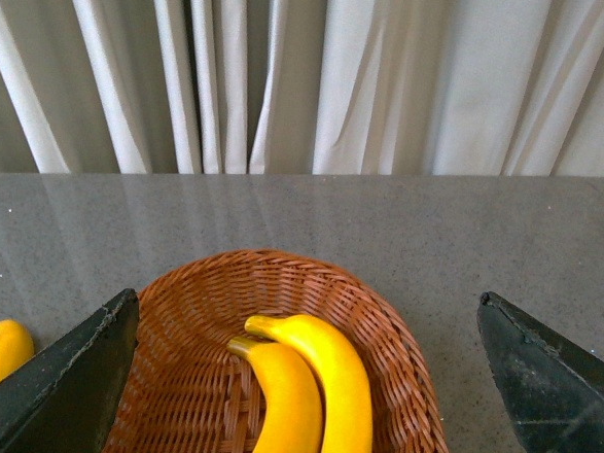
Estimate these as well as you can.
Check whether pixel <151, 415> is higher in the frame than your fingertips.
no
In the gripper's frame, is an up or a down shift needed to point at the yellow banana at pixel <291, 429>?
down
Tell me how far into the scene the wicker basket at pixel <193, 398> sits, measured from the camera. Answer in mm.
315 millimetres
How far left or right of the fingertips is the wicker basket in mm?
left by 71 millimetres
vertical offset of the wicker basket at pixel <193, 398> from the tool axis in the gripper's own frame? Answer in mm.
down by 214 millimetres
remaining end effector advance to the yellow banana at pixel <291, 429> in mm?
75 millimetres
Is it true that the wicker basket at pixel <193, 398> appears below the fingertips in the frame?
yes
